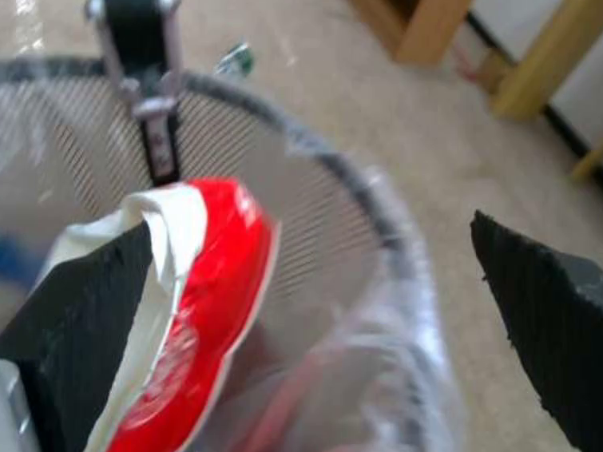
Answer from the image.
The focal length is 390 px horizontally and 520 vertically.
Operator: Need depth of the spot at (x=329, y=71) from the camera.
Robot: 121.3 centimeters
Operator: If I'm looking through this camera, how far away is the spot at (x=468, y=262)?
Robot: 100.5 centimeters
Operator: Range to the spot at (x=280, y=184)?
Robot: 24.1 centimeters
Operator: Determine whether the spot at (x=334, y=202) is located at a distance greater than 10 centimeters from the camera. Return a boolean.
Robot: True
